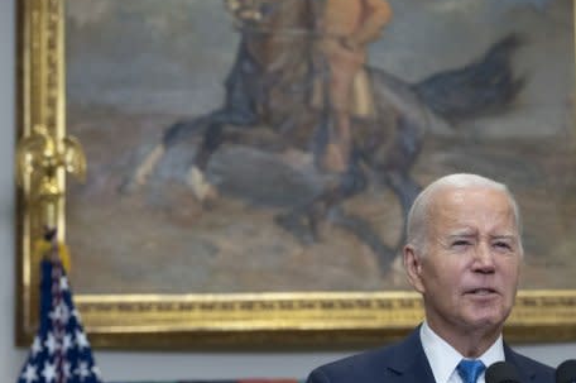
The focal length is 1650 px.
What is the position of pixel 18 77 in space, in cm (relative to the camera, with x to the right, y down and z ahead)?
(-112, -47, 693)

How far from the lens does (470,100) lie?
7.17 metres

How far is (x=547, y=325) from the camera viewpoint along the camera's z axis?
690 cm

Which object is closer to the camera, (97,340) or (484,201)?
(484,201)

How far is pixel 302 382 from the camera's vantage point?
6.75 meters

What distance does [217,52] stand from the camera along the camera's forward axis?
7.11 m

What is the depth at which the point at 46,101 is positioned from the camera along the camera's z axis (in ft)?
22.7

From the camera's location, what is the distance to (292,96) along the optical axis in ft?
23.2

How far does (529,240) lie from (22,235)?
2132 mm

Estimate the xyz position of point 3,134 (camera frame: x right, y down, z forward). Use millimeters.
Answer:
(-1184, -236, 6954)

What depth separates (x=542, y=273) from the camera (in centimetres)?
702

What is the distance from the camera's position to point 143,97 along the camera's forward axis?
23.1ft

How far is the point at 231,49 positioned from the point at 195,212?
28.6 inches

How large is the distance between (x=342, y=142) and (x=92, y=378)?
149cm

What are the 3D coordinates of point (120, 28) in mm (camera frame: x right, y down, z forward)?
(-712, -694, 7096)

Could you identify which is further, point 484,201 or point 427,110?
point 427,110

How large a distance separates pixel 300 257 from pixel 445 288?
3.29 meters

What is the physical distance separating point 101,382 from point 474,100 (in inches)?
79.9

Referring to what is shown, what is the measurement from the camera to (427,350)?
3.71 meters

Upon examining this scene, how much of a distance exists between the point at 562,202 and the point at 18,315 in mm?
2340
